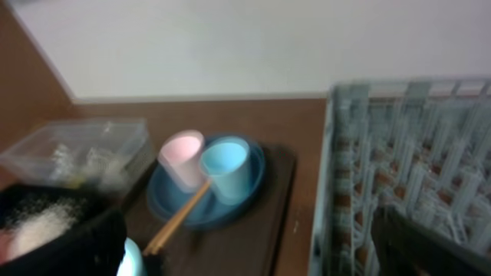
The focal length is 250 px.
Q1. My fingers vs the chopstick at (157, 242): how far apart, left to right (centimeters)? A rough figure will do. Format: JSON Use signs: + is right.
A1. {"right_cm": -11}

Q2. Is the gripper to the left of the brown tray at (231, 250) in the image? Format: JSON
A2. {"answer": false}

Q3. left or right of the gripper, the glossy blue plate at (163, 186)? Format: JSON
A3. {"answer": "left"}

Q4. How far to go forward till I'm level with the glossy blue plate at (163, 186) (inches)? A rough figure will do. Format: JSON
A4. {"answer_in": 12}

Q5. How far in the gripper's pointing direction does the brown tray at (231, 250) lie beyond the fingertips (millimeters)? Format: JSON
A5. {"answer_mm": 185}

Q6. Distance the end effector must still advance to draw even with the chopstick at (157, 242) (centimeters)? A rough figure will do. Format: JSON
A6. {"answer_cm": 16}

